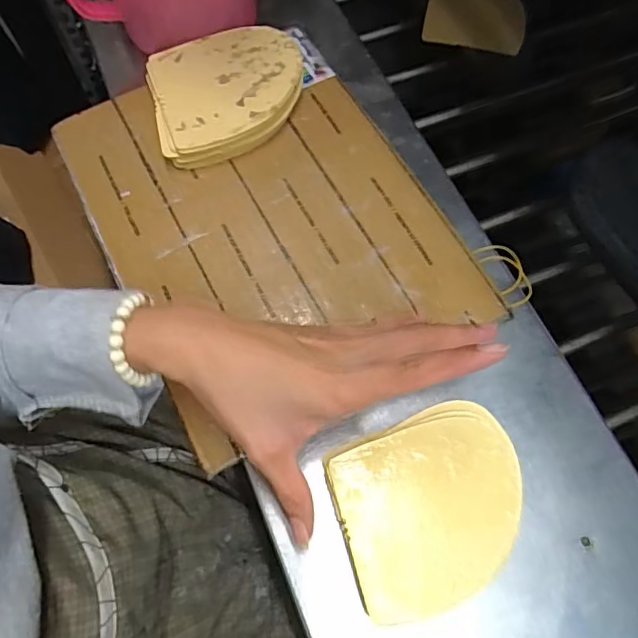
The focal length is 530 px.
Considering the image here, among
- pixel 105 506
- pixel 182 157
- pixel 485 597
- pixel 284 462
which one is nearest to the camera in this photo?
pixel 284 462

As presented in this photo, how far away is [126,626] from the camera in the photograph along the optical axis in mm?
347

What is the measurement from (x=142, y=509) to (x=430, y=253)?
297 millimetres

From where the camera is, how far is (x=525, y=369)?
0.379 metres

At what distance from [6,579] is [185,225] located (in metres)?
0.261

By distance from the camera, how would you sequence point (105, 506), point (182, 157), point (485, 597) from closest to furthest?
point (485, 597) → point (105, 506) → point (182, 157)

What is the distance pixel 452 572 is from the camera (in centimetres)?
30.5

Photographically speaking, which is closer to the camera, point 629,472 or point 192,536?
point 629,472

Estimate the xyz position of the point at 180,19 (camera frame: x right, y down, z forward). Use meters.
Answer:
(-0.123, -0.267, 0.470)

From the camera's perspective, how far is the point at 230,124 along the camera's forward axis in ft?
1.400

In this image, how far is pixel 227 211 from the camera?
0.423 m

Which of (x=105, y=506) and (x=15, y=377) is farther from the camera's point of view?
(x=105, y=506)

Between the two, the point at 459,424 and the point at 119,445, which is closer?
the point at 459,424

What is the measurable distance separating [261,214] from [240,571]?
12.00 inches

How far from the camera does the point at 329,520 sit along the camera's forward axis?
35.8cm

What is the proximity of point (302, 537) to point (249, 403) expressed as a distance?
85 millimetres

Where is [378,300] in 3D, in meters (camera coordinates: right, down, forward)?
(0.044, -0.014, 0.390)

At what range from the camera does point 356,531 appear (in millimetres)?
315

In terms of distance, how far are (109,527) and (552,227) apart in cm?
43.7

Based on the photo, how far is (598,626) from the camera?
317mm

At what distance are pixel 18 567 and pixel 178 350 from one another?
0.449 ft

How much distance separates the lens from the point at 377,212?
1.374ft

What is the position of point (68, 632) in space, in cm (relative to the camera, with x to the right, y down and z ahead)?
(-14.9, 18.7, 31.5)
